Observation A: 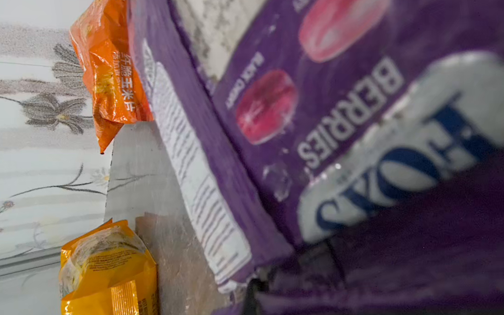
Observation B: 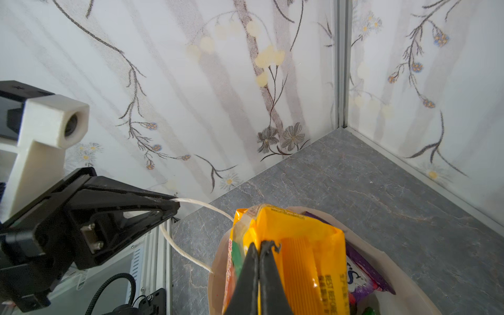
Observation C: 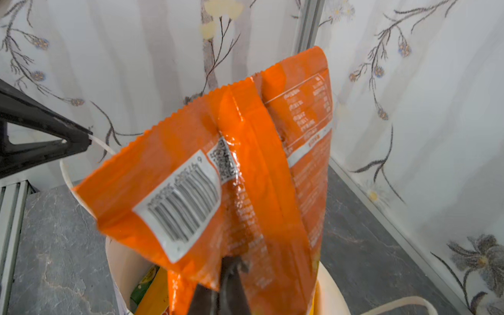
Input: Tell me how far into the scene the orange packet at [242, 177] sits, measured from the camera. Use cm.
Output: 9.6 cm
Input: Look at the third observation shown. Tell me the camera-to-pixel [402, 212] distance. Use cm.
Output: 60.3 cm
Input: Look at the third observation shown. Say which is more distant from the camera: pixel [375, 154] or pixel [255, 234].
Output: pixel [375, 154]
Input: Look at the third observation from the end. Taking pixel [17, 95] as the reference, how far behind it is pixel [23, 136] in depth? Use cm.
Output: 6.6 cm
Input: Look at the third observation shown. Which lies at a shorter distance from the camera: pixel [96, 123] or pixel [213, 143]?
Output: pixel [213, 143]
